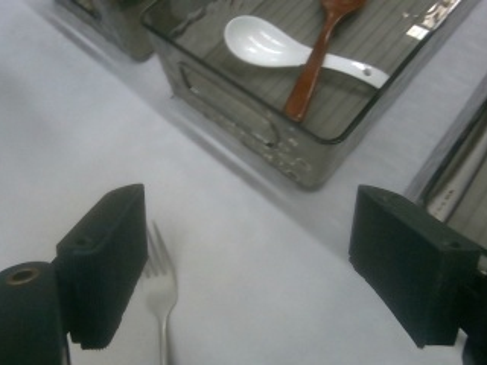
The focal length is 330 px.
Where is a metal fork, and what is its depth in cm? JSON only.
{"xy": [159, 277], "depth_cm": 22.8}
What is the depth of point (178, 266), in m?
0.23
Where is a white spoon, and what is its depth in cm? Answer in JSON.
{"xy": [261, 44], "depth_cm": 26.6}
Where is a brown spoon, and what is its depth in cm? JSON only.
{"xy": [300, 95], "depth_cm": 23.5}
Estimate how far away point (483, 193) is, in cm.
21.7
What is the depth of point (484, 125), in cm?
23.4
